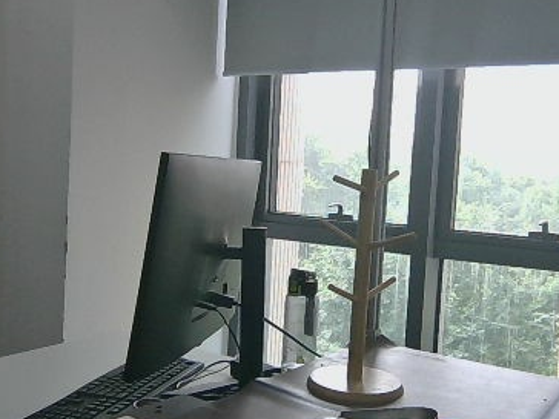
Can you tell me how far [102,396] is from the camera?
123.2 centimetres

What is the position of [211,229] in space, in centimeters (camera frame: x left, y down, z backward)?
(11.2, 3.3, -116.7)

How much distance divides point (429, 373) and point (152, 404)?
0.471m

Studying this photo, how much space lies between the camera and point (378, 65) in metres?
1.411

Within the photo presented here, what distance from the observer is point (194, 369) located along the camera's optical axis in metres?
1.453

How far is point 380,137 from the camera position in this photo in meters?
1.399

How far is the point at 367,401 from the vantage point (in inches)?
41.56

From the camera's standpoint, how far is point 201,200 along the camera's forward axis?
1109 mm

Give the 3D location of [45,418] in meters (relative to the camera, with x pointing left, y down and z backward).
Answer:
(0.369, 0.329, -1.123)

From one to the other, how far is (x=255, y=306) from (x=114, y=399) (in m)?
0.288

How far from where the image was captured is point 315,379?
110.6cm

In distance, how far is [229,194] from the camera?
1.243 meters

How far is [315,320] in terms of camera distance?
4.747 ft

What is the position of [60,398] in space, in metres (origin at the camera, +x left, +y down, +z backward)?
(0.386, 0.334, -1.259)
